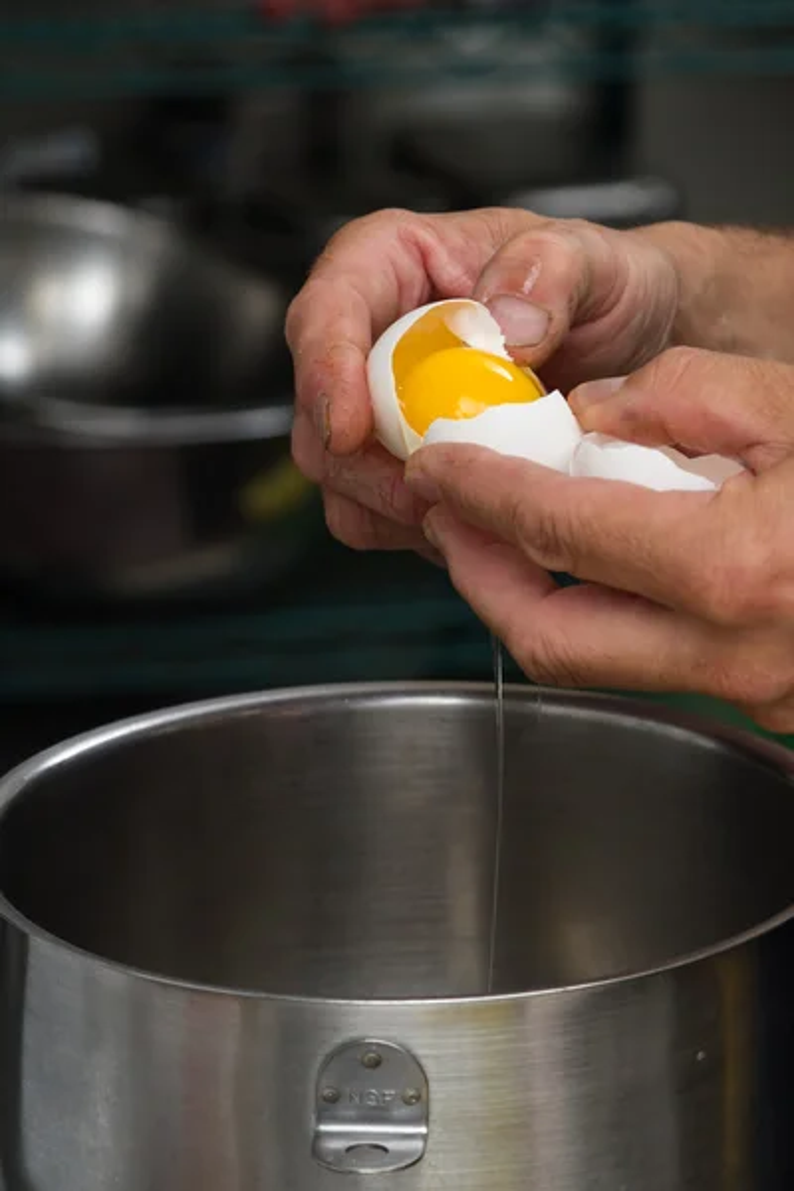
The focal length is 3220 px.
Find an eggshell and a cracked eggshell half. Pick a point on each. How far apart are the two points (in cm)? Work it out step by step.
Eggshell: pixel (650, 465), depth ≈ 70.7 cm
Cracked eggshell half: pixel (419, 348), depth ≈ 77.1 cm
Offset in the image plane ≈ 5.9 cm
Depth offset = 77.1 - 70.7 = 6.4 cm
Total distance = √(offset in the image plane² + depth offset²) = √(5.9² + 6.4²) = 8.7 cm
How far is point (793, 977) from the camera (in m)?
0.657
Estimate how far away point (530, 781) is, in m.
0.768
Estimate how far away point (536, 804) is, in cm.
77.3
